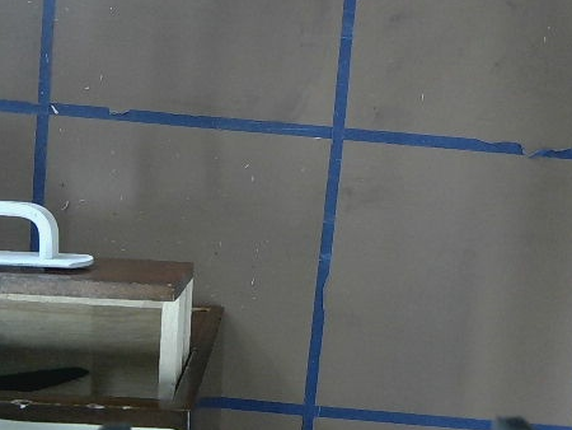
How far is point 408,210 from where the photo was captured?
1.633 ft

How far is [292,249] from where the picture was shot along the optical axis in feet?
1.63

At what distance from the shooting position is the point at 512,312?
50.9 cm

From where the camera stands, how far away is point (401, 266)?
502mm

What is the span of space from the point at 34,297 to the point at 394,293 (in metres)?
0.29

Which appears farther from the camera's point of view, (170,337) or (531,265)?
(531,265)

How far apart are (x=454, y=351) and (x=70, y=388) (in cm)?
31.4

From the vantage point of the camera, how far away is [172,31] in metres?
0.48

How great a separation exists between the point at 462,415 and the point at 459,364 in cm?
4.6

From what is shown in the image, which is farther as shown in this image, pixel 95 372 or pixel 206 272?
pixel 206 272

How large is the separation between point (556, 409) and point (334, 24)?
1.240 ft

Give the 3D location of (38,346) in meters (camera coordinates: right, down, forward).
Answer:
(-0.157, 0.084, 0.368)

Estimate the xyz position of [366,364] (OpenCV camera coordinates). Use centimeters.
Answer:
(6.9, 12.8, 50.9)

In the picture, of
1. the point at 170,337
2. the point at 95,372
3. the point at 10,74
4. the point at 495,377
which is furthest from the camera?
the point at 495,377

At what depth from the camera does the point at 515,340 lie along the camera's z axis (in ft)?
1.68

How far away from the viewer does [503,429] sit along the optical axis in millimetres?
141

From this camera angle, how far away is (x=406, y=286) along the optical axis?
1.652 feet

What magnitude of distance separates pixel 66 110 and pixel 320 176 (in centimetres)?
21.7

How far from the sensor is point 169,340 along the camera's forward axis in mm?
331

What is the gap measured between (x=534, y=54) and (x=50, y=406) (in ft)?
1.44

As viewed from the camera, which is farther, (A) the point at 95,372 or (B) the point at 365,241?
(B) the point at 365,241

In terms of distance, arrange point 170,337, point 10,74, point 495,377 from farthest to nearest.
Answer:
point 495,377 → point 10,74 → point 170,337

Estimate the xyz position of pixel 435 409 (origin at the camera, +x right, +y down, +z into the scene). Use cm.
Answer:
(12.9, 16.8, 51.4)
